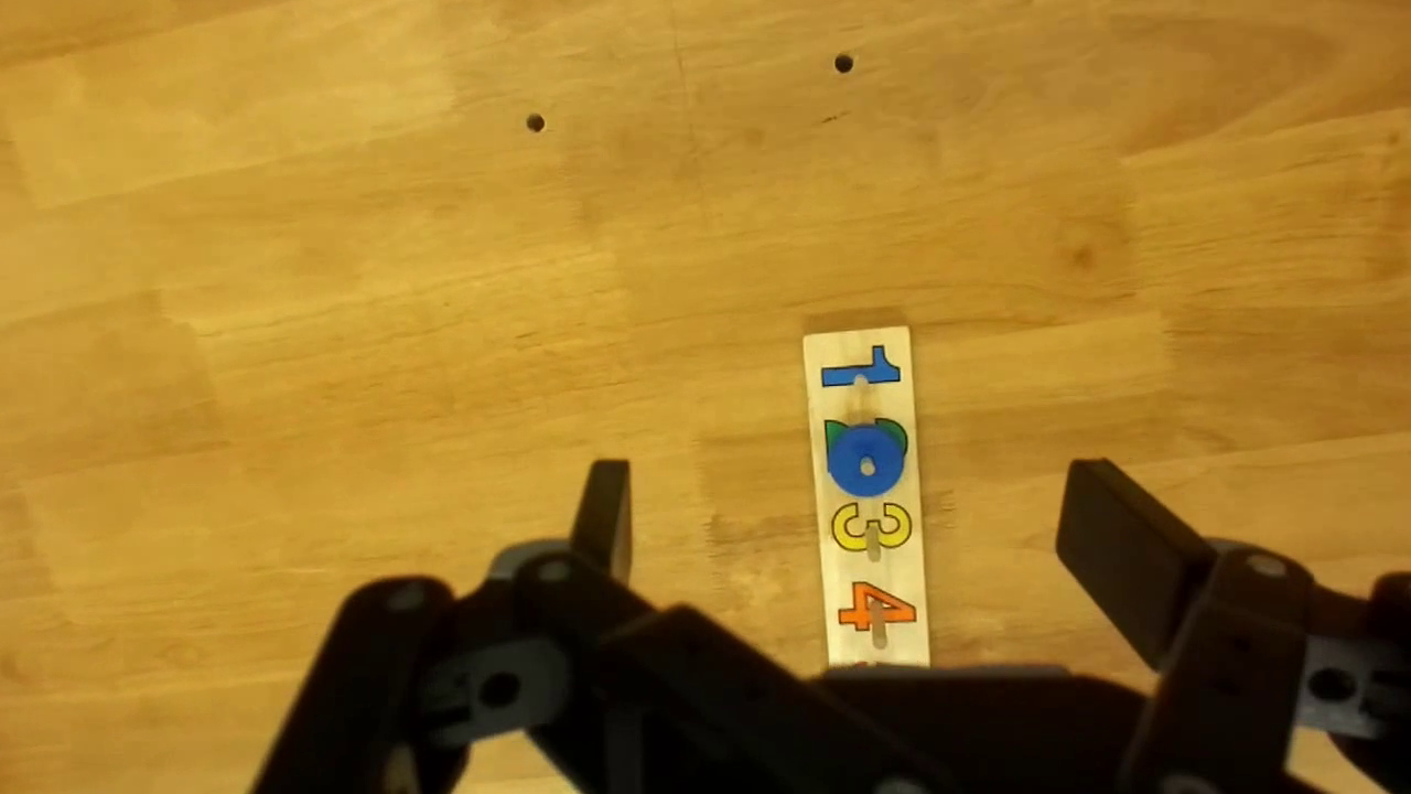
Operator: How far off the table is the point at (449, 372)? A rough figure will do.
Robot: 0 cm
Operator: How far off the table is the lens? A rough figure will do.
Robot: 42 cm
